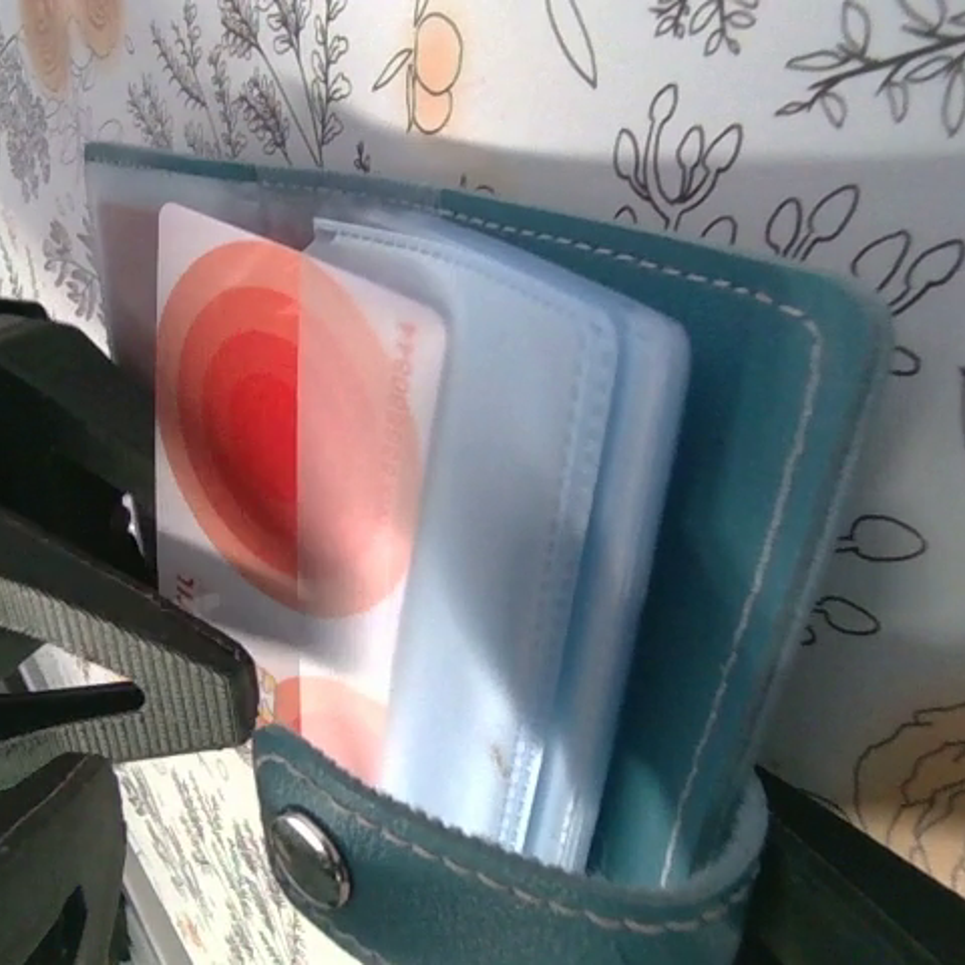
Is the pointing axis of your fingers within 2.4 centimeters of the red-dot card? No
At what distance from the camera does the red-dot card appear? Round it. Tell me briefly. The red-dot card lies at roughly 11 centimeters from the camera.
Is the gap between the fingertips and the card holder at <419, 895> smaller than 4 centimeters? Yes
